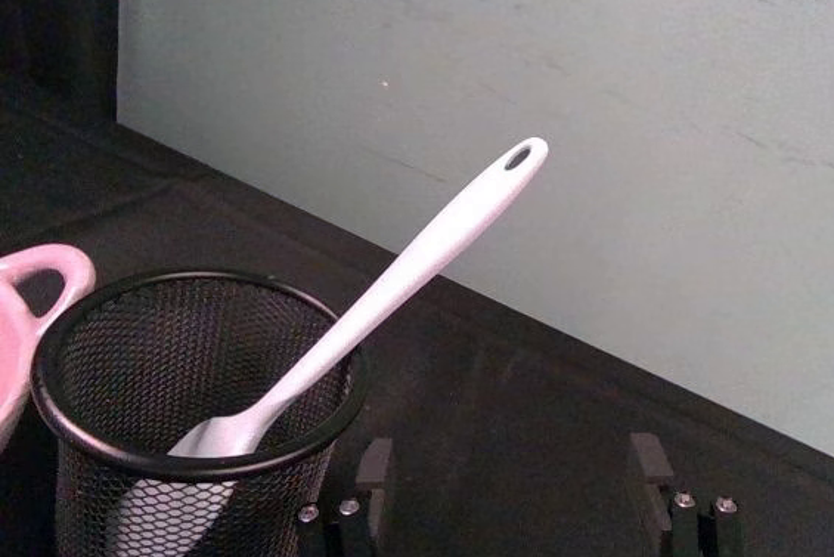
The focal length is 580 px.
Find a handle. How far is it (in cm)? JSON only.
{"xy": [490, 194], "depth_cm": 18.6}
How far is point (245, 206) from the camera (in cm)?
44.1
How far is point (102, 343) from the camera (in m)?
0.178
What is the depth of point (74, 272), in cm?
22.1
